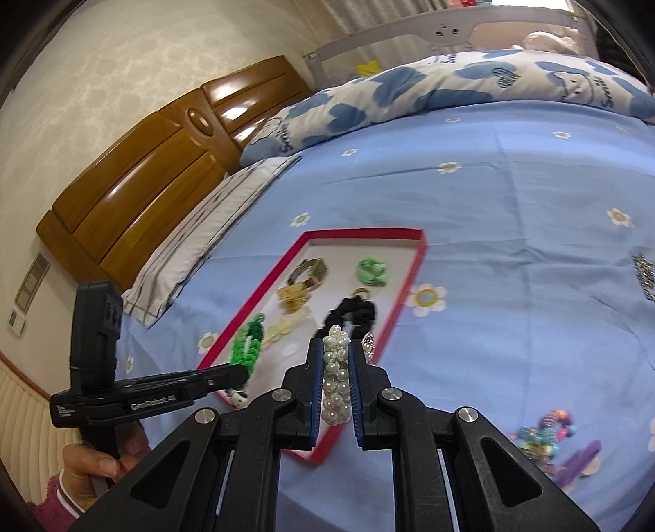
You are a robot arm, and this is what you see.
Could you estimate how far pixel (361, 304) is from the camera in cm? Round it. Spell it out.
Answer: Twenty-seven centimetres
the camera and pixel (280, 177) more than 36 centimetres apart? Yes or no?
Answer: Yes
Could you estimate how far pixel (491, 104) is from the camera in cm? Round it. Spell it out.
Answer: Fifty-one centimetres
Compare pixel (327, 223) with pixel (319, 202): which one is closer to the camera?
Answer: Pixel (327, 223)
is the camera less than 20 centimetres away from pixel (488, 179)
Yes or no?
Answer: No
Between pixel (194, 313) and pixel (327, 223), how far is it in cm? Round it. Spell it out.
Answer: Thirty-two centimetres
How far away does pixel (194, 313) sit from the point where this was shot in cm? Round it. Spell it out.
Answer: Forty-five centimetres
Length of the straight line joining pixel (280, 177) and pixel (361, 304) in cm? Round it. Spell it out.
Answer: Sixty-eight centimetres
